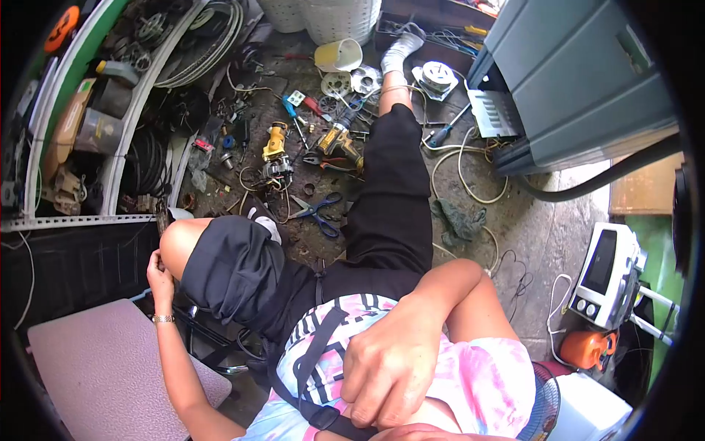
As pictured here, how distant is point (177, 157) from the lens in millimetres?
765

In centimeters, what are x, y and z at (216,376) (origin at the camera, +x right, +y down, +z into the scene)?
(-38.2, 46.3, 48.0)

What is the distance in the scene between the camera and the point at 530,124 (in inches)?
16.07

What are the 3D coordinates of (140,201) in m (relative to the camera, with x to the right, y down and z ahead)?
(-0.863, -0.083, 0.669)

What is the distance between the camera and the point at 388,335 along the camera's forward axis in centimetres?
16.9

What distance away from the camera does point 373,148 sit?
53.4 centimetres

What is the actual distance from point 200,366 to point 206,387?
0.085 metres

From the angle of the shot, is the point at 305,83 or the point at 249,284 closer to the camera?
the point at 249,284

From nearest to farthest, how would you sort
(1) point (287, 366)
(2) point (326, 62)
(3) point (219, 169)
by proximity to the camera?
1. (1) point (287, 366)
2. (2) point (326, 62)
3. (3) point (219, 169)

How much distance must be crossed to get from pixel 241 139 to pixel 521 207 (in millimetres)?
1106

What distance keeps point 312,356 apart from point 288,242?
1.900 ft

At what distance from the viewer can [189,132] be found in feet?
2.438

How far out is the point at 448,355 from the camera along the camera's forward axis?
0.197 metres

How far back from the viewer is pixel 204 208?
83.6 centimetres

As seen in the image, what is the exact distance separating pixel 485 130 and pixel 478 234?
14.22 inches

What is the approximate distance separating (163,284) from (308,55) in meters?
0.937

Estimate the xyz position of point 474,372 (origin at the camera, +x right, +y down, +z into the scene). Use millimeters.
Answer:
(133, 155, 165)

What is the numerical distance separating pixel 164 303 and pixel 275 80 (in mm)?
862

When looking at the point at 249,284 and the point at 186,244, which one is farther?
the point at 249,284

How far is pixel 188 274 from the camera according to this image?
1.036 ft

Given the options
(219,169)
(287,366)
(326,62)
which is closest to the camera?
(287,366)

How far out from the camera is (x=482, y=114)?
0.585 meters

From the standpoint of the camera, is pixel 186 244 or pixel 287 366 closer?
pixel 287 366
